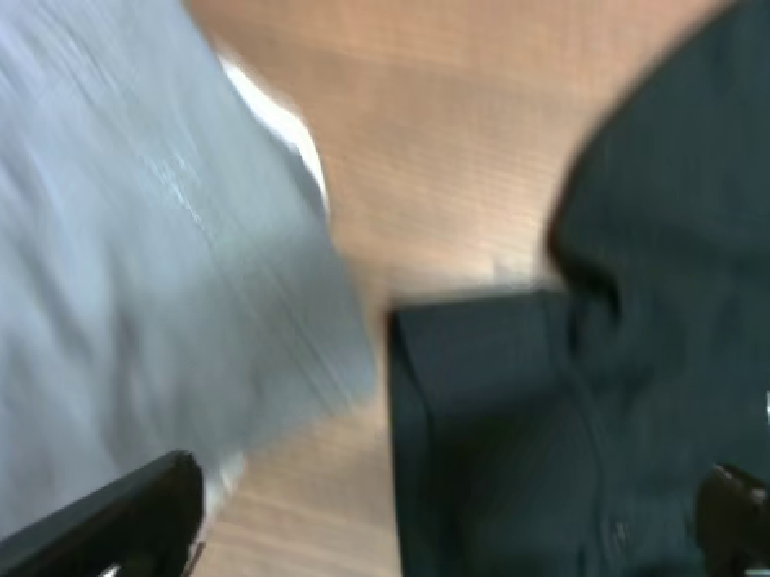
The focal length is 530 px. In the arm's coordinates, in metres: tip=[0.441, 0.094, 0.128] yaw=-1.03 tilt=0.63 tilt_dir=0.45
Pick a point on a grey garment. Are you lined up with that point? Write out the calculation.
Grey garment: at (149, 331)
Going straight down, the gripper lands at: (430, 424)
Gap right in the picture ~ -0.083 m
Gap up in the picture ~ 0.032 m
Picture right, in the arm's axes = (cos(yaw), sin(yaw)) = (cos(-1.03), sin(-1.03)) = (0.515, -0.857)
Picture up, in the arm's axes = (-sin(yaw), cos(yaw)) = (0.857, 0.515)
Move = gap right * picture right + gap up * picture up = -0.083 * (0.515, -0.857) + 0.032 * (0.857, 0.515) = (-0.015, 0.088) m
Goal = tip + move = (0.441, 0.094) + (-0.015, 0.088) = (0.426, 0.182) m
Distance to move = sqrt((-0.015)**2 + 0.088**2) = 0.089 m
Lined up (within 0.02 m)? 0.089 >= 0.02, so no
